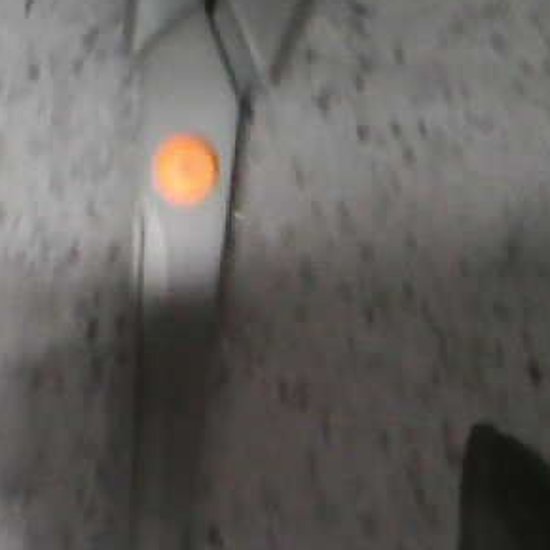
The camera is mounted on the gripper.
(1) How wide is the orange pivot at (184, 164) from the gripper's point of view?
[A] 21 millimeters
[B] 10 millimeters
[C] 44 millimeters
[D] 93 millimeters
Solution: [B] 10 millimeters
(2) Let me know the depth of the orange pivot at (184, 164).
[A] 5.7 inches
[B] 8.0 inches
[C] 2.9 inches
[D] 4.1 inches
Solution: [A] 5.7 inches
